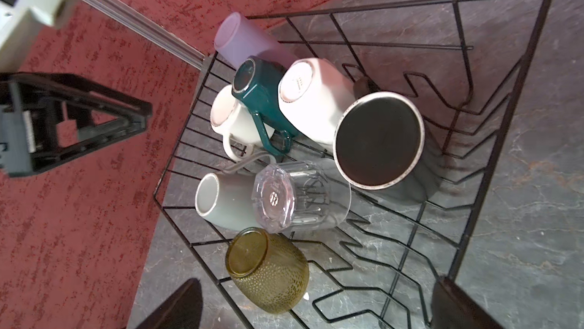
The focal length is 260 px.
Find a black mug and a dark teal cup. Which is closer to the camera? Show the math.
Black mug: pixel (387, 153), depth ≈ 20.6 cm
Dark teal cup: pixel (258, 77), depth ≈ 31.8 cm
Depths: 20.6 < 31.8
Closer: black mug
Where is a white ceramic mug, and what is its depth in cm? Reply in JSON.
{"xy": [222, 200], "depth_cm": 31.6}
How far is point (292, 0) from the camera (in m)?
0.543
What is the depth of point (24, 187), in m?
0.529
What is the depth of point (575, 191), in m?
0.222
